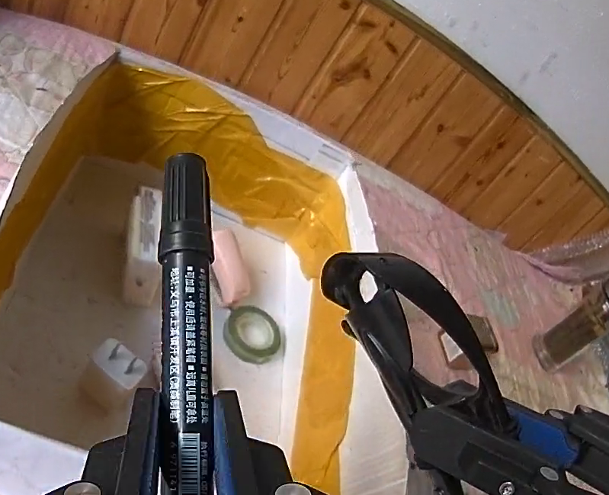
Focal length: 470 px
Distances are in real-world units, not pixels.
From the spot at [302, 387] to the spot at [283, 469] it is 25.3 cm.
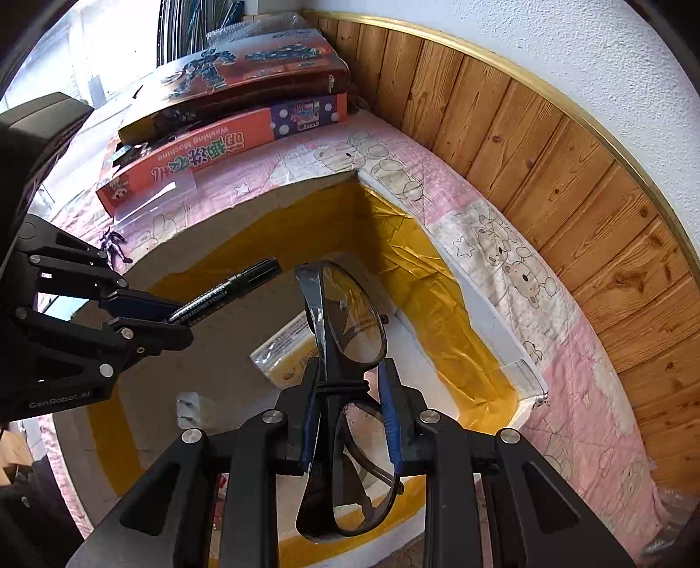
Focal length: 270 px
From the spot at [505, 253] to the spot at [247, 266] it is 33.6 cm.
